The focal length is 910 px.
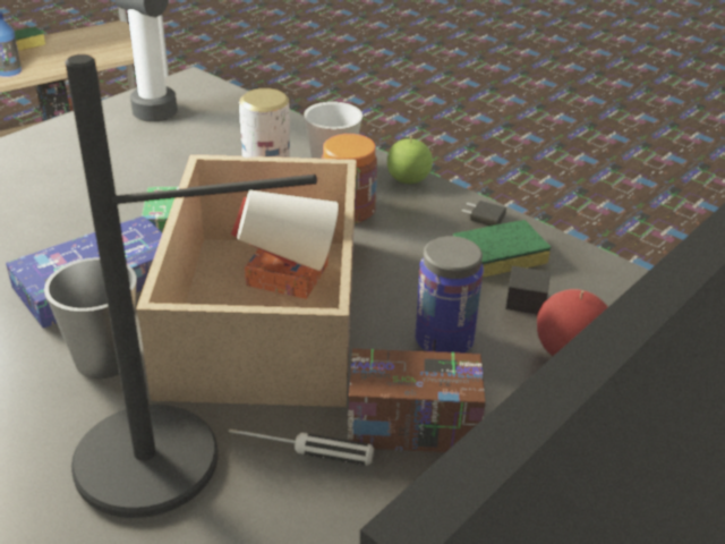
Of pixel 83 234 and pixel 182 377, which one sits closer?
pixel 182 377

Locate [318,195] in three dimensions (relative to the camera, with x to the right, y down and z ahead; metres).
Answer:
(-0.054, -0.094, 1.126)

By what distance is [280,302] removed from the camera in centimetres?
106.6

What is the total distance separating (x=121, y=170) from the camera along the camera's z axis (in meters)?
1.308

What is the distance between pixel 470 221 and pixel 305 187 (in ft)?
0.792

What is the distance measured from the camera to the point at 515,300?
105.9 centimetres

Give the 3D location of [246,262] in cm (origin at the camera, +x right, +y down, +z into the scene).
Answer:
(-14.4, -1.2, 112.9)

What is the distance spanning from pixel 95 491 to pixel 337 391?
249mm

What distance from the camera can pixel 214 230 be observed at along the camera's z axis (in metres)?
1.159

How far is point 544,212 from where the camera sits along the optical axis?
2.921 meters

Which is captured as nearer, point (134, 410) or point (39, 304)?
point (134, 410)

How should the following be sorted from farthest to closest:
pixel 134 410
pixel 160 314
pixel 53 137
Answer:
pixel 53 137 > pixel 160 314 > pixel 134 410

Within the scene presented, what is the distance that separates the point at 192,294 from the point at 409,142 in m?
0.392

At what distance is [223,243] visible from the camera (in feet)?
3.810

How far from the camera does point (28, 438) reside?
88.7 cm

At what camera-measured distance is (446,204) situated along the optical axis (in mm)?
1256

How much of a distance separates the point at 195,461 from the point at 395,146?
587mm
